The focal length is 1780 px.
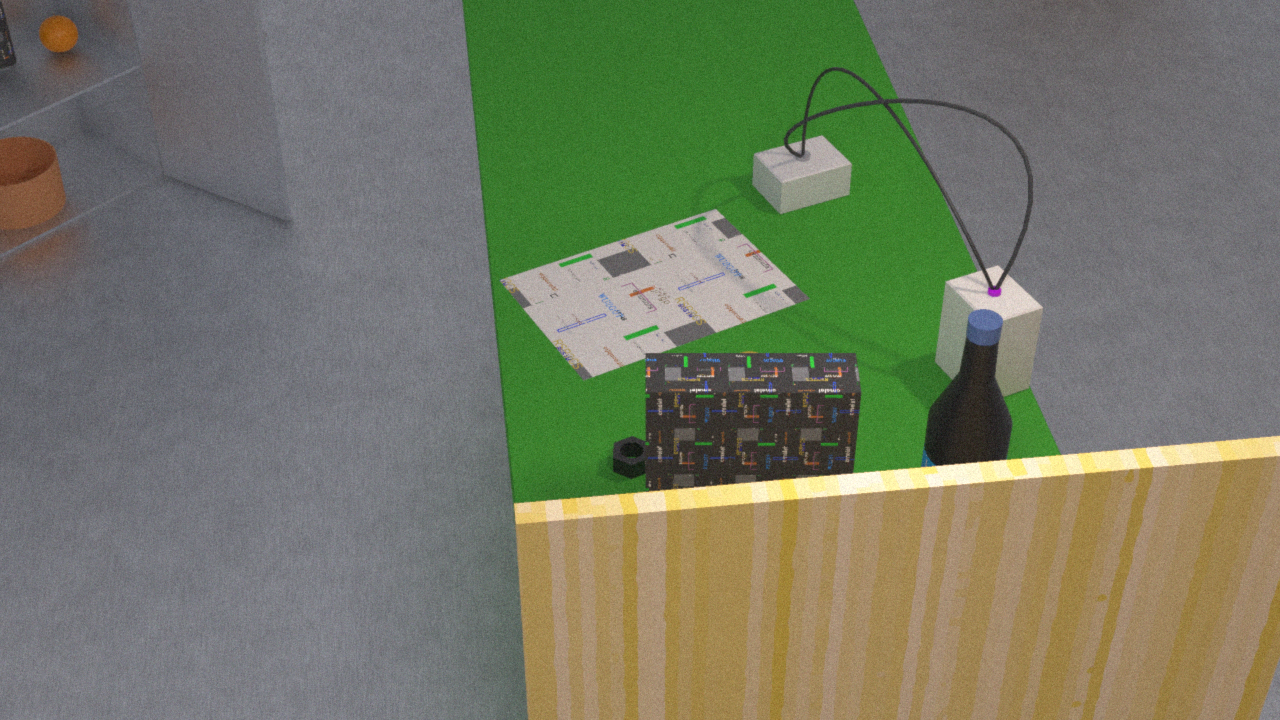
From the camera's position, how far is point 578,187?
7.341ft

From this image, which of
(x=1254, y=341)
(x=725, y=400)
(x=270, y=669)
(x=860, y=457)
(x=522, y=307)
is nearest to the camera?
(x=725, y=400)

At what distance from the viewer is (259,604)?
2.557 meters

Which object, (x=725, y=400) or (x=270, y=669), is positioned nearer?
(x=725, y=400)

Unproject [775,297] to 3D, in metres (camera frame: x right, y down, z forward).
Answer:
(0.157, -0.072, 2.060)

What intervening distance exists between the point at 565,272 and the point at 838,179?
1.206ft

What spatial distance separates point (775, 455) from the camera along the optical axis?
154.6cm

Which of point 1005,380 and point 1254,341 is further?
point 1254,341

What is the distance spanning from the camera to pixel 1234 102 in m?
3.616

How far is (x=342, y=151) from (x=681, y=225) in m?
1.474

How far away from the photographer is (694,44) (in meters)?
2.516

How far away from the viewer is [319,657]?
97.62 inches

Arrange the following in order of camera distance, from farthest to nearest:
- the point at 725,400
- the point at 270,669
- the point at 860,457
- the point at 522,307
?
1. the point at 270,669
2. the point at 522,307
3. the point at 860,457
4. the point at 725,400

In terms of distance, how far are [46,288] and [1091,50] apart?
2.174 meters

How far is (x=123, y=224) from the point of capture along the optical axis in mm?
3291

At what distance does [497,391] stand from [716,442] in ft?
4.645

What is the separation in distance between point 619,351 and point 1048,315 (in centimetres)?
131.3

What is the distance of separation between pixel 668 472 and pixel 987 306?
47.8cm

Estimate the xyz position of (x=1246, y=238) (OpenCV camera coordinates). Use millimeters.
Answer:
(1109, -222, 3250)

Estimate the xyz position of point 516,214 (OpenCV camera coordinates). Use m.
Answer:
(-0.152, -0.179, 2.192)

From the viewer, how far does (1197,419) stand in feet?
9.395

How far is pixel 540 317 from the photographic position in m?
2.032

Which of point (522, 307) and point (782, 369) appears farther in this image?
point (522, 307)
